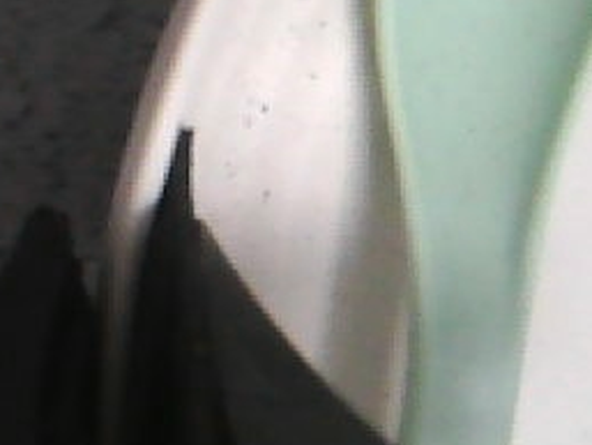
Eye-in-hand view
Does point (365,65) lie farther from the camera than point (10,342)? Yes.
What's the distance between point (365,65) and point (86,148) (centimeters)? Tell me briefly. Around 8.1 cm.
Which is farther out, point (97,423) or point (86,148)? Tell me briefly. Point (86,148), it's more distant.
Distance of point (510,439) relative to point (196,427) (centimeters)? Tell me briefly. Best guess: 11.4 cm.
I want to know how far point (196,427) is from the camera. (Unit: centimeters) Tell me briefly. The camera is 8.0 cm from point (196,427).
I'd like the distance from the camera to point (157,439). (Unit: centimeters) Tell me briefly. Point (157,439) sits about 9.6 cm away.
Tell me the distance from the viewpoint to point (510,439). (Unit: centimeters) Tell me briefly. I'd estimate 18.6 cm.
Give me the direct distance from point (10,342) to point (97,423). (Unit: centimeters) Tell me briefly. Around 2.4 cm.
